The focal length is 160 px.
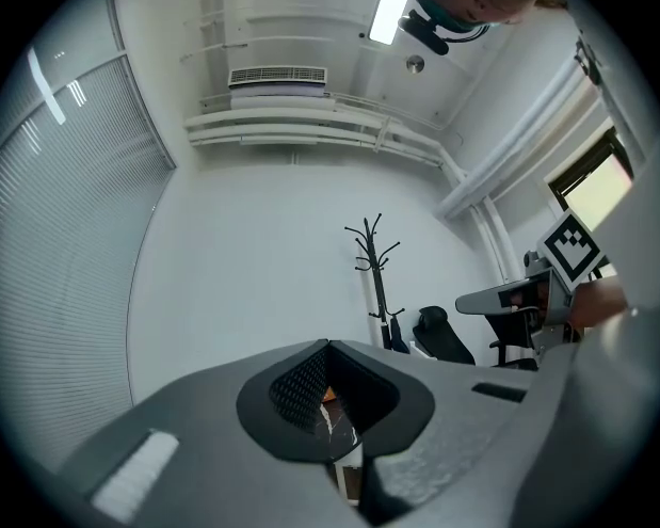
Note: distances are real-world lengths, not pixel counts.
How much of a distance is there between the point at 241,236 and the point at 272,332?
790 mm

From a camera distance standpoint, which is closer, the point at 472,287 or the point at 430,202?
the point at 472,287

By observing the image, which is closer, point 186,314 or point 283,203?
point 186,314

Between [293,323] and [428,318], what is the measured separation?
3.165 feet

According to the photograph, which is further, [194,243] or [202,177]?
[202,177]

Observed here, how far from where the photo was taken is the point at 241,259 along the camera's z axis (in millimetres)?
1140

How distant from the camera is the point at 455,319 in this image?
50.23 inches

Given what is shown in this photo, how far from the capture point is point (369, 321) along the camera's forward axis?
1148mm

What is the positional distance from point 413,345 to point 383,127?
197.1 centimetres

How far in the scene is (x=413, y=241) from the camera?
1.502 m

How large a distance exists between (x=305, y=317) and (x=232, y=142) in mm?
2342

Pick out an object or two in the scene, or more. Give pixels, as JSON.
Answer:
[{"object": "orange box", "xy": [326, 396]}]

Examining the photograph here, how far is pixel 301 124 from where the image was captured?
4.315ft

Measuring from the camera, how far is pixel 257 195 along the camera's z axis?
4.509 ft

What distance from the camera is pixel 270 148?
1658mm

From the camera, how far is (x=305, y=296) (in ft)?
3.720

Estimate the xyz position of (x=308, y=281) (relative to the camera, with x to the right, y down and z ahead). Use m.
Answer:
(-0.158, 0.127, 1.178)

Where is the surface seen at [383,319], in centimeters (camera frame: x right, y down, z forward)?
(34.5, 36.0, 98.1)
